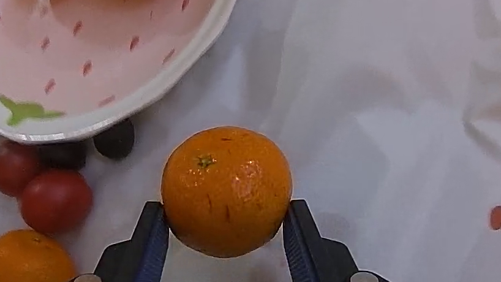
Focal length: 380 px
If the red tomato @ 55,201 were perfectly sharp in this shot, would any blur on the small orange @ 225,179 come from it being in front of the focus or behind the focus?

in front of the focus

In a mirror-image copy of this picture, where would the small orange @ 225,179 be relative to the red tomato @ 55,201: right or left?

left

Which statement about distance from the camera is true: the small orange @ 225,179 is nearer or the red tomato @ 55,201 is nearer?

the small orange is nearer

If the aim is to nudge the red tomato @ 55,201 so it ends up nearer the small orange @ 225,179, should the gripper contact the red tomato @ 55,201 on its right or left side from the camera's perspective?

left

